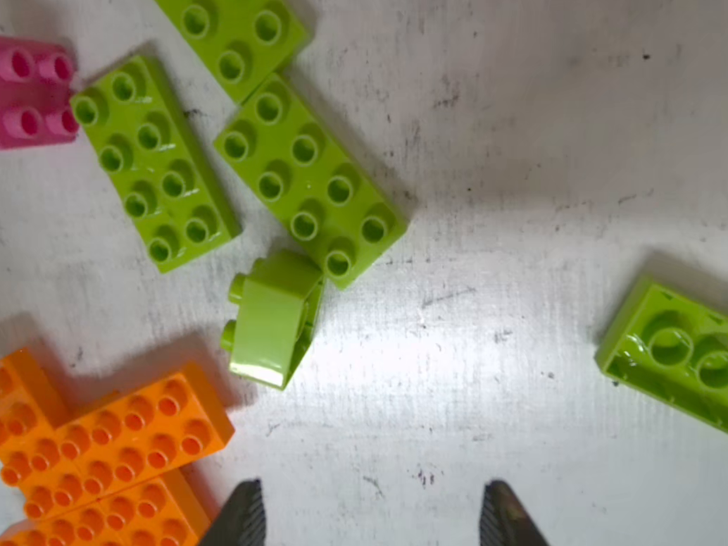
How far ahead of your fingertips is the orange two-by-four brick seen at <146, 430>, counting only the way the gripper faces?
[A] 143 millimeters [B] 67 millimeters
[B] 67 millimeters
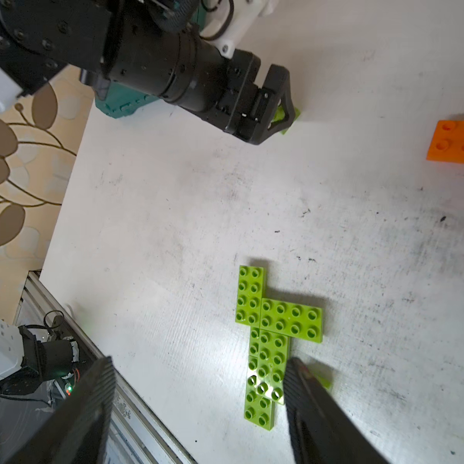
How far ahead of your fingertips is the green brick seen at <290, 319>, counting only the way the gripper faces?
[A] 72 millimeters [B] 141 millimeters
[B] 141 millimeters
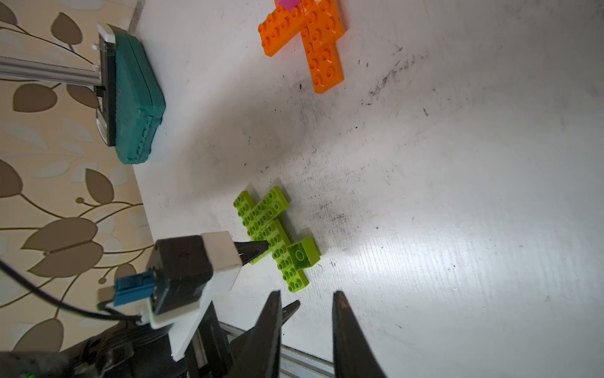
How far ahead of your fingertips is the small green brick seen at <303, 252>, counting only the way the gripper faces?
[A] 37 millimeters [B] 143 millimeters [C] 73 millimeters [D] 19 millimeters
[B] 143 millimeters
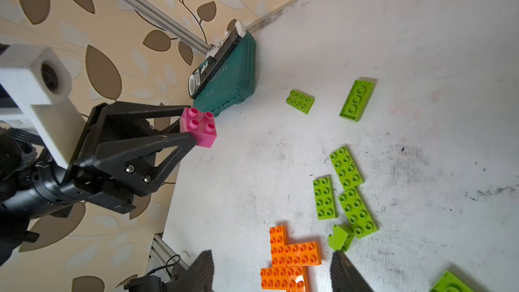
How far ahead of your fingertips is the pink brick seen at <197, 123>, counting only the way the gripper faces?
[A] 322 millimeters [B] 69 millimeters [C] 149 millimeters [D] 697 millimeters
[C] 149 millimeters
